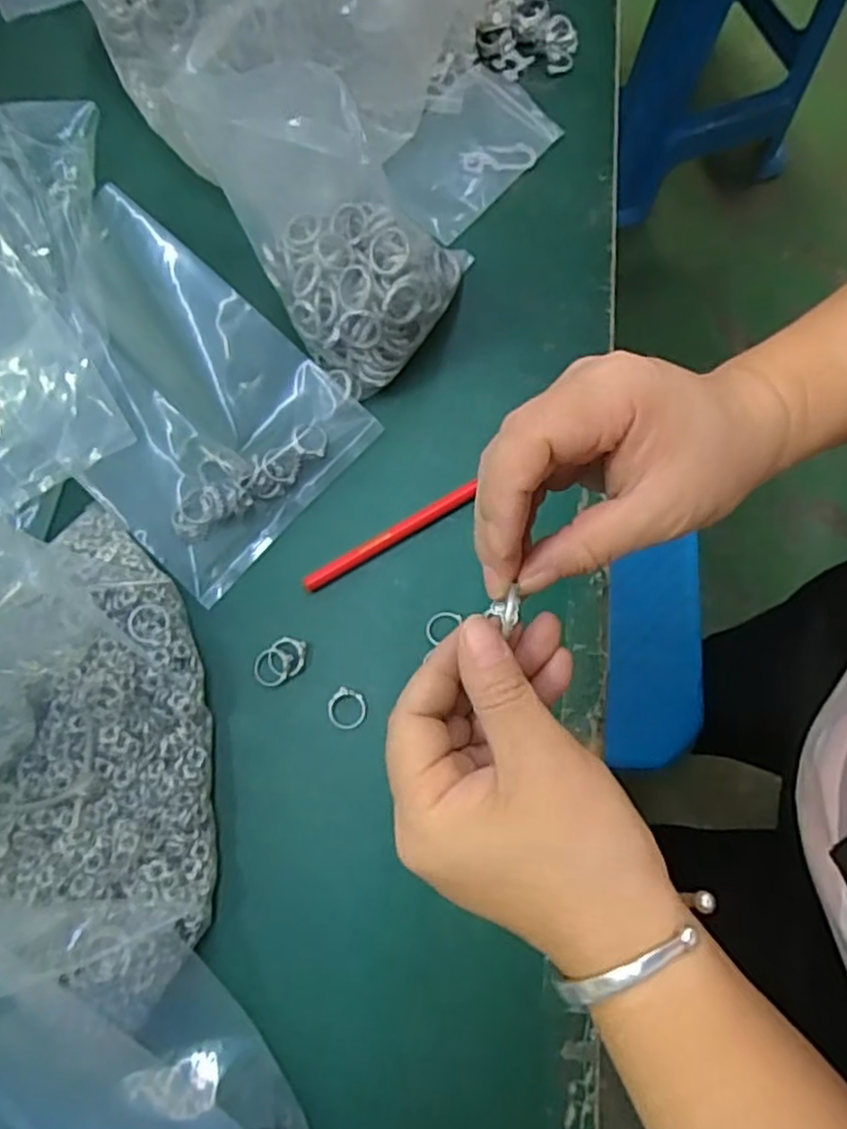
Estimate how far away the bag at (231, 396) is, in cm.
41.4
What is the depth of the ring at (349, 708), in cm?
39.7
